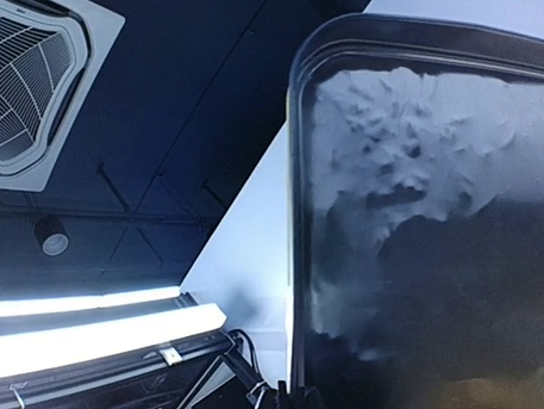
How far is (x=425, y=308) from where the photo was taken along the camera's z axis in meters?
0.158

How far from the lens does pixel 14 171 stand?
1638 millimetres

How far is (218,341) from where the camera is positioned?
2.683 feet

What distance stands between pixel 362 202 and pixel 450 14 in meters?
0.682

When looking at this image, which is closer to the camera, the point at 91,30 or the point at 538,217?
the point at 538,217

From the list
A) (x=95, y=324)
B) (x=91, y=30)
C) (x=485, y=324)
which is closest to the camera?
(x=485, y=324)

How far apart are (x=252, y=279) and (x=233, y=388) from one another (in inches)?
10.85

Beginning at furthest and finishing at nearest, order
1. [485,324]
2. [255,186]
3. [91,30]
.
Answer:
[91,30] > [255,186] > [485,324]

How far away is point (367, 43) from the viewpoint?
0.171 m

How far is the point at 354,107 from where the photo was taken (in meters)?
0.171

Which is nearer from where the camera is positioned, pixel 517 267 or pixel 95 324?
pixel 517 267

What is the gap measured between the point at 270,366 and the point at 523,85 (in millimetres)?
773

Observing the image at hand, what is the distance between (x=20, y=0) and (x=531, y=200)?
1.677m

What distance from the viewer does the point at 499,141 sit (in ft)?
0.575

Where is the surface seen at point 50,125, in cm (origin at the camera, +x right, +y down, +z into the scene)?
(-100.8, -35.0, 164.5)

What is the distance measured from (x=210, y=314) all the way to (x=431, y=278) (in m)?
0.688

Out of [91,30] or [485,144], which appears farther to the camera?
[91,30]

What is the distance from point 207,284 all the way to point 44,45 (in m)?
1.215

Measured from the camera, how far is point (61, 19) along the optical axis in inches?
54.03

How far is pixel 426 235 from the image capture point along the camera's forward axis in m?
0.164

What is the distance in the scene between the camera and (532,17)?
0.581m

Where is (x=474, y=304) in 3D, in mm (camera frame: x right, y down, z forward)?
(88, 44, 160)

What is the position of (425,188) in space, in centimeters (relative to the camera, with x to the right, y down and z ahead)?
(6.6, -0.7, 16.8)
